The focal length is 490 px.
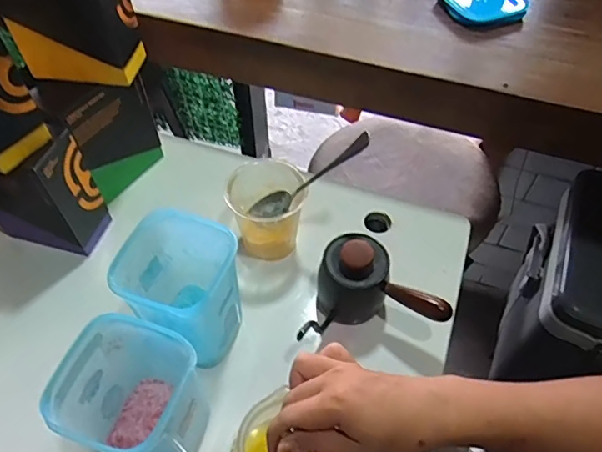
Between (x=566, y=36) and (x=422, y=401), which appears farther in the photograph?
(x=566, y=36)

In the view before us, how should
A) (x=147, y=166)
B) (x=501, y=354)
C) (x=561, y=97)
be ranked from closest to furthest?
1. (x=561, y=97)
2. (x=147, y=166)
3. (x=501, y=354)

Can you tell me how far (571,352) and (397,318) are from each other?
0.366 m

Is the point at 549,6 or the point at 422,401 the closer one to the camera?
the point at 422,401

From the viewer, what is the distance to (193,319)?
433mm

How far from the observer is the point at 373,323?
22.24 inches

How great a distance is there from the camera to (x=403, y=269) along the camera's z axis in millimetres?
625

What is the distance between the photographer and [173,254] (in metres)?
0.521

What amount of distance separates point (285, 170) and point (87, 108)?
237 mm

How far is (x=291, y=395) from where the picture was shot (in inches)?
15.36

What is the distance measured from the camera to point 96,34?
501mm

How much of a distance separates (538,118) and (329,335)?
1.132 ft

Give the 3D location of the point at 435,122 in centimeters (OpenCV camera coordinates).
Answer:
(17.3, -13.3, 63.0)

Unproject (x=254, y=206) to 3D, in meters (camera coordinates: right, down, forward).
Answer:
(-0.058, -0.024, 0.611)

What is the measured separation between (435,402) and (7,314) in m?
0.481

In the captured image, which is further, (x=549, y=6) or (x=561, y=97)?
(x=549, y=6)

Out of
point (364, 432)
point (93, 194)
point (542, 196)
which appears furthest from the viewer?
point (542, 196)

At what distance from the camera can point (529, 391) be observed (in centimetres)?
36.8

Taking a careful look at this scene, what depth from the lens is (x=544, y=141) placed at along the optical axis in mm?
598

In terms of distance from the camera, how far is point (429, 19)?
0.634m

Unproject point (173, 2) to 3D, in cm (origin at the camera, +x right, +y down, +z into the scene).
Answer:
(-16.9, -29.6, 65.0)

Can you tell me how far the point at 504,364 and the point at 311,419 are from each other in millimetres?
595

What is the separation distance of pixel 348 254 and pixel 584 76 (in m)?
0.339
